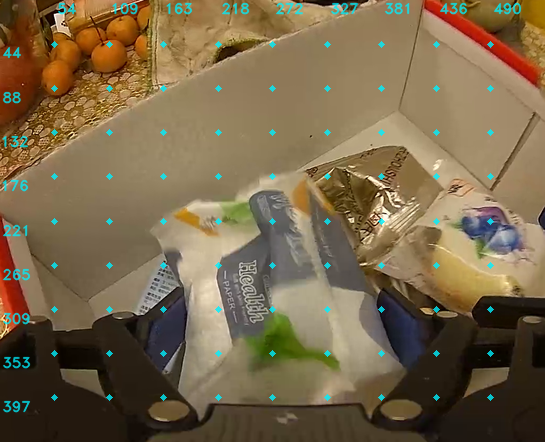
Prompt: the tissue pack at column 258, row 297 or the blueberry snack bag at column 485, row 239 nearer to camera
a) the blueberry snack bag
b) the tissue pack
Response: b

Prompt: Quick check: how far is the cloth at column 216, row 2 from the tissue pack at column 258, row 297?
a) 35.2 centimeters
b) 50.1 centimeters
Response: a

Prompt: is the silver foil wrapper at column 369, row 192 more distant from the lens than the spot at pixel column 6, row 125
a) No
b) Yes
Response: a

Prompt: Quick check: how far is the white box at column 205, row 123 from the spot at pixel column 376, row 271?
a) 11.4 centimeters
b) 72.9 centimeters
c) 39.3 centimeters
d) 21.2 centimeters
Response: a

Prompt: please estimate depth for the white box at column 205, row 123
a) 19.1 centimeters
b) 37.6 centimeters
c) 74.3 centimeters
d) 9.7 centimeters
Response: a

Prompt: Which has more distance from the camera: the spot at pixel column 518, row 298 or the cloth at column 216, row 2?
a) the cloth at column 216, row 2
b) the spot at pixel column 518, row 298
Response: a

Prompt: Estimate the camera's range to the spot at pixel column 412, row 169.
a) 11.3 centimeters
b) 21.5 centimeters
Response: b

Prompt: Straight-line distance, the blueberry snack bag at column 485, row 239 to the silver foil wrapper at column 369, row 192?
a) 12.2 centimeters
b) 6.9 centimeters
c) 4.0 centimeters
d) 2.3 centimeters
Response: b

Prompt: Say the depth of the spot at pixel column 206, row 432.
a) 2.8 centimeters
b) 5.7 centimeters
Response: b

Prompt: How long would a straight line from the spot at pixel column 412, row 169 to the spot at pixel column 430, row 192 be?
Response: 1.7 centimeters.

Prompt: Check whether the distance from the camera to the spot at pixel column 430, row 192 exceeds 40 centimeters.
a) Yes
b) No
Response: b

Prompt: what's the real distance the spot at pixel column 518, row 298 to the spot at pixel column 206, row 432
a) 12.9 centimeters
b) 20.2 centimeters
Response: a

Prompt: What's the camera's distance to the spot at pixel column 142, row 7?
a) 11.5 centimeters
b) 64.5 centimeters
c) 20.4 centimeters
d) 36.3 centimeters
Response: d

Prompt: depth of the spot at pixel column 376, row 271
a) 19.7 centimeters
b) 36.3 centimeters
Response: a

